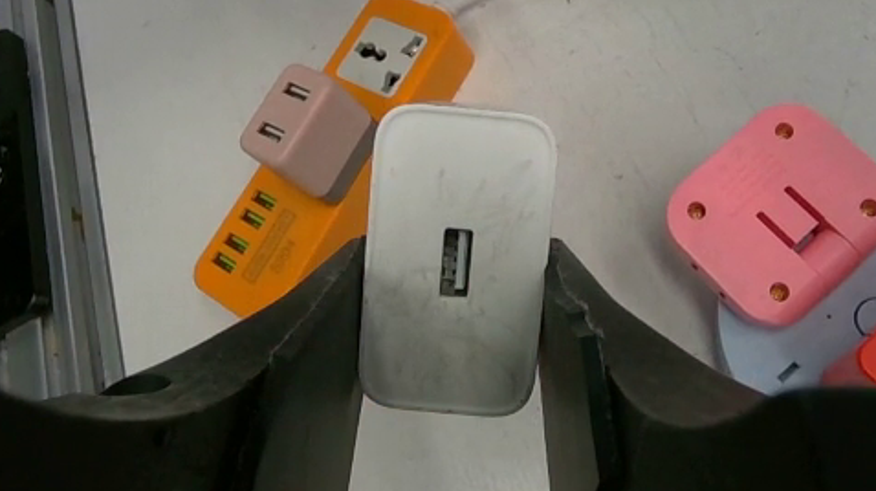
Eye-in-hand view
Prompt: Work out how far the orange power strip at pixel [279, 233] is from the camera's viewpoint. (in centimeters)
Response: The orange power strip at pixel [279, 233] is at a depth of 30.5 cm.

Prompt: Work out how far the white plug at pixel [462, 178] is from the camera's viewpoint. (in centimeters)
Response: The white plug at pixel [462, 178] is at a depth of 12.3 cm.

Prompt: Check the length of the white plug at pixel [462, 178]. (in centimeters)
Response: At full length, the white plug at pixel [462, 178] measures close to 5.3 cm.

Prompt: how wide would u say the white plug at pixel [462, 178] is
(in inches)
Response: For the white plug at pixel [462, 178], the width is 1.2 in.

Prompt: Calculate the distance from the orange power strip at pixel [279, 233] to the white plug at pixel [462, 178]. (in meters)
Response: From the orange power strip at pixel [279, 233] to the white plug at pixel [462, 178] it is 0.202 m.

